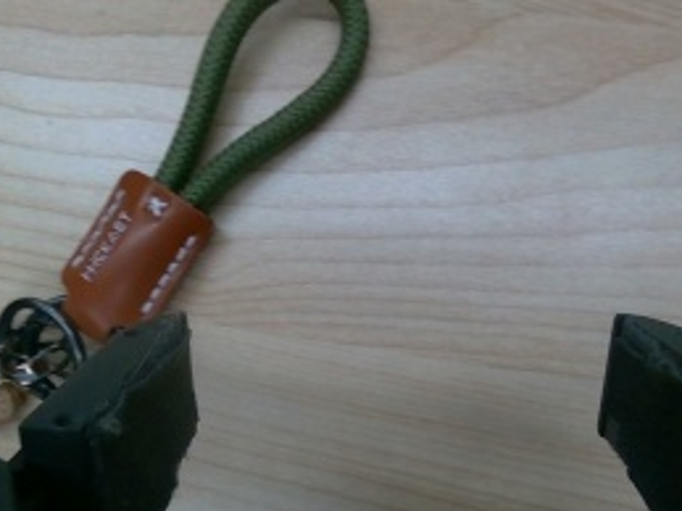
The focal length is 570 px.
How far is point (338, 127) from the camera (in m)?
0.141
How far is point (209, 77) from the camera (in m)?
0.131
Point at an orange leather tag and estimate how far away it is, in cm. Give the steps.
Position in the image: (148, 233)
Edges: (85, 330), (174, 194)
Size in the image = √((174 - 85)² + (330 - 194)²) = 163 px
Physical size ≈ 3.8 cm
Distance from the camera = focal length × physical size / size in the image = 570 × 3.8 / 163 = 13.3 cm
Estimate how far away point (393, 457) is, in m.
0.137
